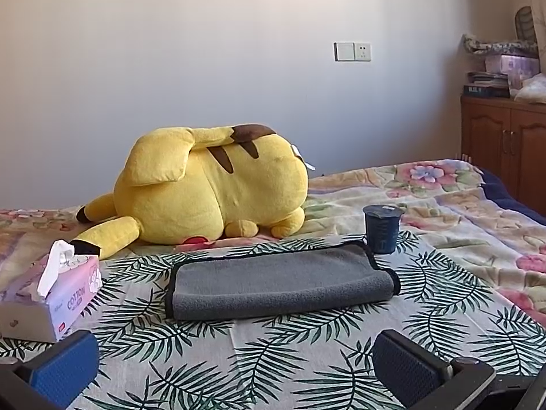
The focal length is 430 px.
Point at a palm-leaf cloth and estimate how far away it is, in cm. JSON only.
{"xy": [252, 371], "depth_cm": 39.8}
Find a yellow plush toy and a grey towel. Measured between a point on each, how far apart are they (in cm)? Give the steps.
Yellow plush toy: pixel (212, 194), depth ≈ 80.2 cm
Grey towel: pixel (280, 282), depth ≈ 55.8 cm
Difference in the image plane ≈ 17.4 cm
Depth difference = 80.2 - 55.8 = 24.4 cm
Distance = √(difference in the image plane² + depth difference²) = √(17.4² + 24.4²) = 30.0 cm
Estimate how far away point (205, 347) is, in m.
0.44
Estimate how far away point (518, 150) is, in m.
1.47
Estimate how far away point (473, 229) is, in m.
0.78
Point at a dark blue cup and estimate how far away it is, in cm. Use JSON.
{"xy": [381, 229], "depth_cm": 64.4}
